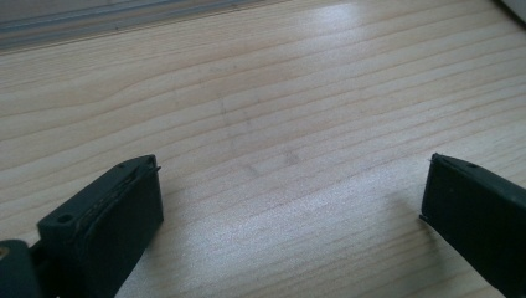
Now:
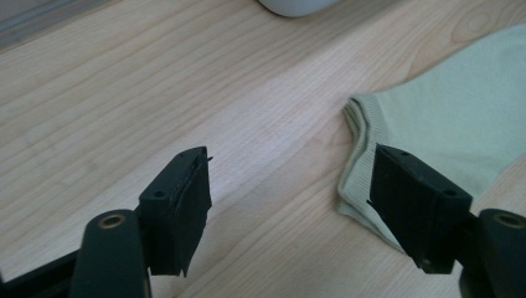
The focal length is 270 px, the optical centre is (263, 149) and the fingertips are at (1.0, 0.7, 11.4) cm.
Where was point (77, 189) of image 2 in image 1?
[269, 182]
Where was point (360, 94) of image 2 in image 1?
out of view
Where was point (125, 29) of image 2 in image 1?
[348, 17]
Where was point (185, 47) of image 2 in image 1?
[418, 51]
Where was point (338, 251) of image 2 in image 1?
out of view
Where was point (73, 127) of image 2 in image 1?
[276, 105]
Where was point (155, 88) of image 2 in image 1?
[380, 87]
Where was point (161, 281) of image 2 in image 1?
out of view
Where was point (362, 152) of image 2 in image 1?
out of view
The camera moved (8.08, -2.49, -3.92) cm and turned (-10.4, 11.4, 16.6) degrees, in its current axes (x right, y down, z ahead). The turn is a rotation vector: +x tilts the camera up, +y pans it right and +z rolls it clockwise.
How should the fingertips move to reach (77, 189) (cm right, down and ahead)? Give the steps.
Match in image 1: (269, 182)
Lens distortion: small
Without the rotation = (269, 182) rotated by (10.4, -11.4, -16.6) degrees = (218, 138)
Shift in x = 218 - 77 = 141 px
Pixels from centre = 218 - 263 = -45 px
Depth = (focal length · move right - pixels from centre · move ahead) / shift = (270 · 8.08 - (-45) · (-3.92)) / 141 = (2181.6 - 176.4) / 141 = 2005.2 / 141 = 14.2 cm
Right of the camera = (x - centre x) · depth / focal length = (77 - 263) · 14.2 / 270 = -9.8 cm
Down from the camera = (y - centre y) · depth / focal length = (189 - 149) · 14.2 / 270 = 2.1 cm
Offset = (right, down, depth) - fingertips = (-9.8, 2.1, 14.2) - (1.0, 0.7, 11.4) = (-10.8, 1.4, 2.8) cm
Between the fingers? no
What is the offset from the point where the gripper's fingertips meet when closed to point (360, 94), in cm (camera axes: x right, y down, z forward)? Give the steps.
Match in image 1: out of view, so can't triangulate
Depth by eye ≈ 17.1 cm
Right of the camera = (x - centre x) · depth / focal length = (360 - 263) · 17.1 / 270 = 6.1 cm
Down from the camera = (y - centre y) · depth / focal length = (94 - 149) · 17.1 / 270 = -3.5 cm
Offset = (right, down, depth) - fingertips = (6.1, -3.5, 17.1) - (1.0, 0.7, 11.4) = (5.1, -4.2, 5.7) cm
Between the fingers? no
